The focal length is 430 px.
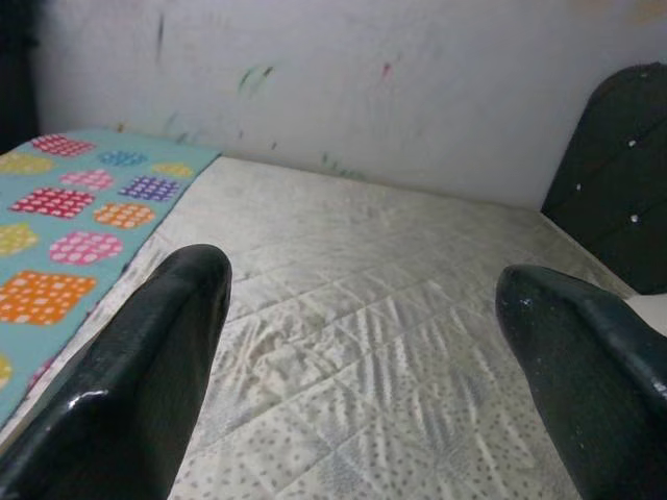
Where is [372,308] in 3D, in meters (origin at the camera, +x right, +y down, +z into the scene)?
(0.068, 0.118, 0.841)

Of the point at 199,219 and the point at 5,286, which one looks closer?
the point at 5,286

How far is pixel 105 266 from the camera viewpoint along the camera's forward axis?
31.50 inches

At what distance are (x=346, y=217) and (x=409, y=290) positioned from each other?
37.1cm

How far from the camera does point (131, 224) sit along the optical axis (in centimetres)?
95.5

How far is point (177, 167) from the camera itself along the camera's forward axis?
1296 mm

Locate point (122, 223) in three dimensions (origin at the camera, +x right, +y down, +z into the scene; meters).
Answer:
(-0.484, -0.057, 0.951)

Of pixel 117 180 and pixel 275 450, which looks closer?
pixel 275 450

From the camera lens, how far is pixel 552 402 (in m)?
0.080

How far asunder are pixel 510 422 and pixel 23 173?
1.212m

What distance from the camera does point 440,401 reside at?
655mm

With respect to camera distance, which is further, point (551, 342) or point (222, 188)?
point (222, 188)

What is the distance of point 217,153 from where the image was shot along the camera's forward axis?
147.3 cm

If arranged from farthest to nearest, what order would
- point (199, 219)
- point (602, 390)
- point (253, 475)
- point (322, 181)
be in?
point (322, 181)
point (199, 219)
point (253, 475)
point (602, 390)

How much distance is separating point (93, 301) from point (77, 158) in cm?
67.7

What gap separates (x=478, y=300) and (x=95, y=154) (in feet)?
3.745

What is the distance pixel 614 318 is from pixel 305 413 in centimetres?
56.7

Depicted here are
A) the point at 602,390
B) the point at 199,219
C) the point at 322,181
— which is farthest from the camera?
the point at 322,181

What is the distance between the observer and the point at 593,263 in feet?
4.220

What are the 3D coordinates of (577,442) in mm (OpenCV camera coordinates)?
(41, 33, 73)

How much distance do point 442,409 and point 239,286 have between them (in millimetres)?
427

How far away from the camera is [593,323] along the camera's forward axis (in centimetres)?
7.1

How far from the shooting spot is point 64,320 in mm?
656
